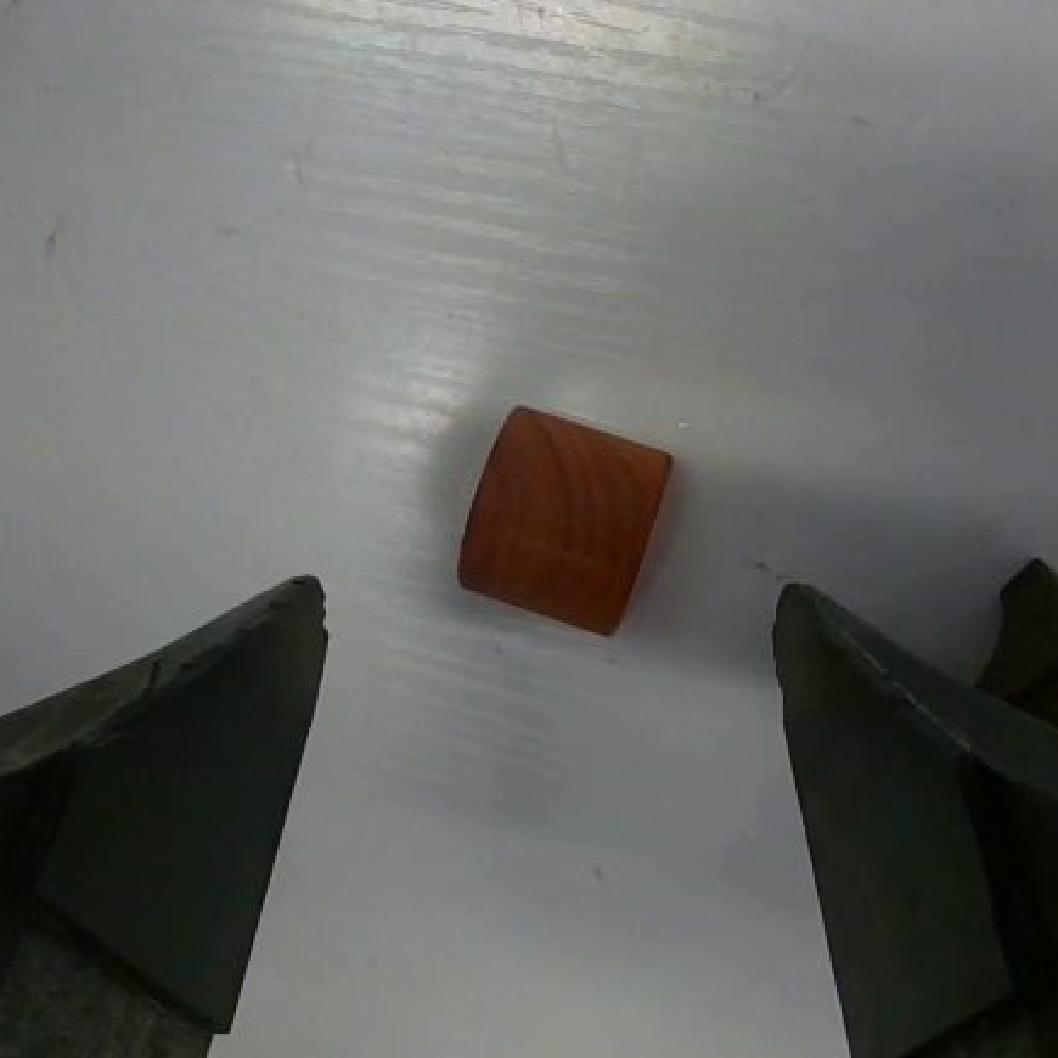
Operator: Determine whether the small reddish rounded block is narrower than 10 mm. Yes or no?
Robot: no
